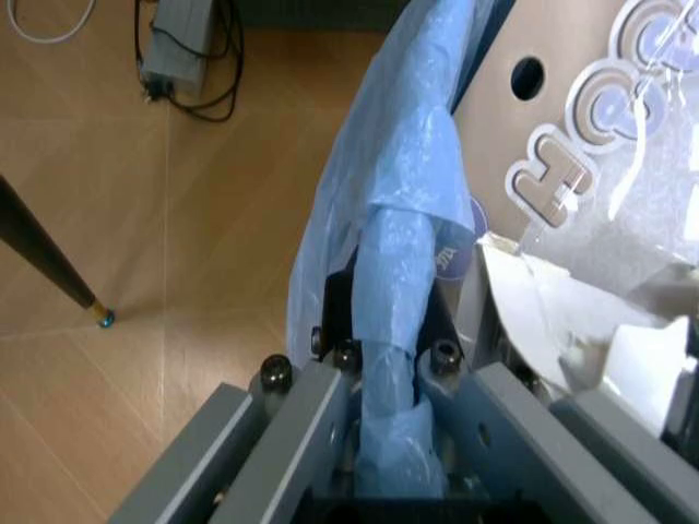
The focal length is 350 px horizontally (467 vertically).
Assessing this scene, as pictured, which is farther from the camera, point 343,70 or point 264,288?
point 343,70

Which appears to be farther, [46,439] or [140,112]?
[140,112]

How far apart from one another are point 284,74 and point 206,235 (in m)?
0.389

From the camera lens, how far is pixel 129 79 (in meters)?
0.886

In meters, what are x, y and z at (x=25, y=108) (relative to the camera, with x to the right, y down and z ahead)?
(-0.759, -0.277, 0.834)

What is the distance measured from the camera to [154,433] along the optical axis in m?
0.730

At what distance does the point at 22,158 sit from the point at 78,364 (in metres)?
0.391

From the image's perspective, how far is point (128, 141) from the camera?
852 millimetres

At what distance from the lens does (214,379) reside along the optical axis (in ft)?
2.525

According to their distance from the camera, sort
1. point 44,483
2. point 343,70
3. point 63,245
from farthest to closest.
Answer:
point 343,70 > point 63,245 > point 44,483

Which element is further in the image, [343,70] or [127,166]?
[343,70]

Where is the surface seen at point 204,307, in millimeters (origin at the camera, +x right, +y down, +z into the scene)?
(-318, 72, 798)

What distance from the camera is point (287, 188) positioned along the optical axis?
888 mm

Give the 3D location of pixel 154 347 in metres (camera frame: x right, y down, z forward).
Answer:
(-0.414, 0.134, 0.764)

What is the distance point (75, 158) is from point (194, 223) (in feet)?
0.982

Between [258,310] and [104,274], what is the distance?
13.41 inches

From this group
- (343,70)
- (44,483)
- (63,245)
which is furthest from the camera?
(343,70)

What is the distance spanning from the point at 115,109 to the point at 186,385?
1.770 feet

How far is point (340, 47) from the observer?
39.52 inches

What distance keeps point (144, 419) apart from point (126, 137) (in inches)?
19.71

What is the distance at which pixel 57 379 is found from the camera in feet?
2.368

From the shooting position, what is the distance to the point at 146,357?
0.758 meters

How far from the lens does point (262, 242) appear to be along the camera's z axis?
850 mm
